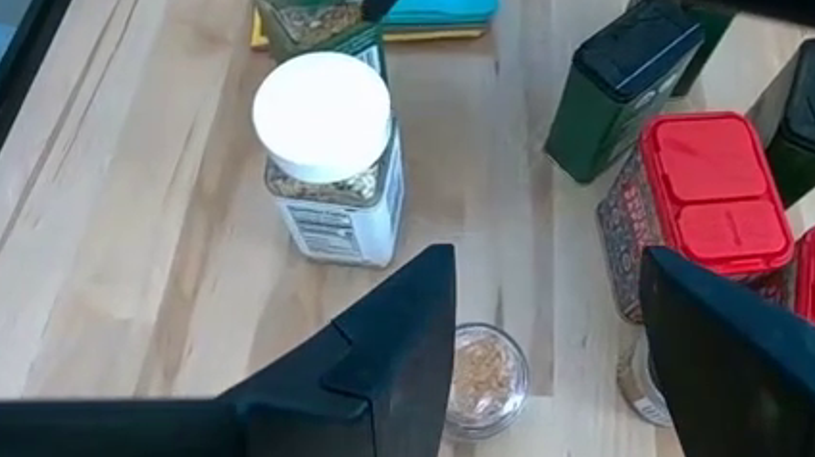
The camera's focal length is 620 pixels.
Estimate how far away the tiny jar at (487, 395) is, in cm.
21.2
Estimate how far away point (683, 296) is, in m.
0.086
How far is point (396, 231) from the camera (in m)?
0.297
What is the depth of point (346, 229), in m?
0.248
